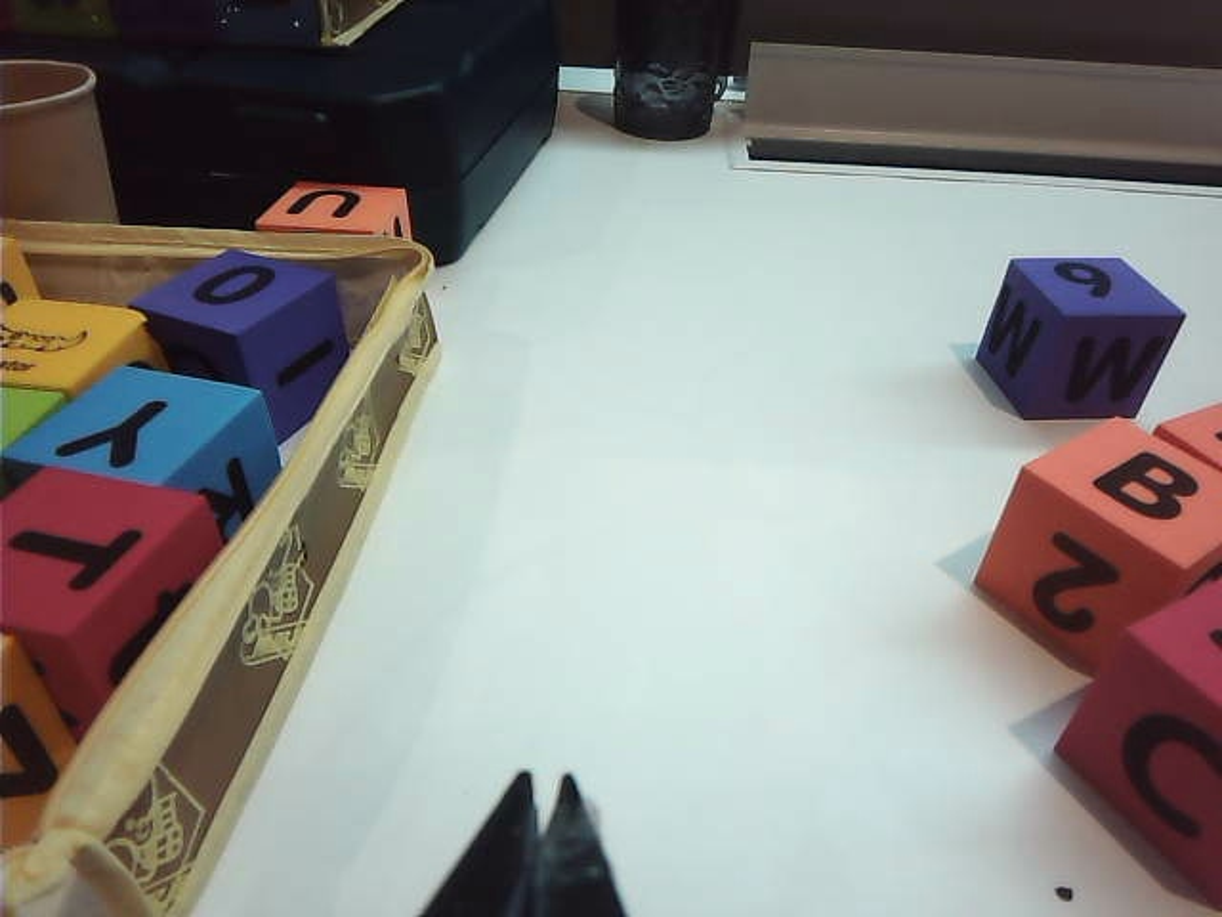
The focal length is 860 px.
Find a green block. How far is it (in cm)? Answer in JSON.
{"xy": [23, 409], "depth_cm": 26.1}
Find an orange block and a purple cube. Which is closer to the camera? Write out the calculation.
Orange block: pixel (1110, 530), depth ≈ 24.0 cm
Purple cube: pixel (1079, 333), depth ≈ 34.1 cm
Comparison: 24.0 < 34.1
Closer to the camera: orange block
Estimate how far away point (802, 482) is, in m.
0.328
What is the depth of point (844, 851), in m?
0.215
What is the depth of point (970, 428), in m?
0.360
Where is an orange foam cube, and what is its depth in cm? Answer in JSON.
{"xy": [1194, 430], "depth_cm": 27.7}
